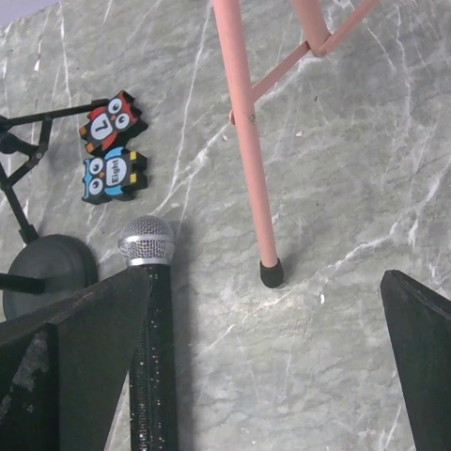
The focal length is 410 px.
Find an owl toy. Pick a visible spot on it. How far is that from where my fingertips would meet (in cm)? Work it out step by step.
Where the fingertips would meet: at (262, 275), depth ~ 14.9 cm
Owl toy: at (114, 126), depth ~ 43.5 cm
Forward = object depth - fingertip depth = 43.5 - 14.9 = 28.6 cm
Right of the fingertips ~ -17.0 cm
Down from the fingertips ~ -12.3 cm
Straight-line distance = sqrt(forward**2 + right**2 + down**2) = sqrt(28.6**2 + (-17.0)**2 + (-12.3)**2) = 35.5 cm
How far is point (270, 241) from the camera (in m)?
0.317
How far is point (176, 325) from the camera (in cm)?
38.0
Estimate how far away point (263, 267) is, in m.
0.338
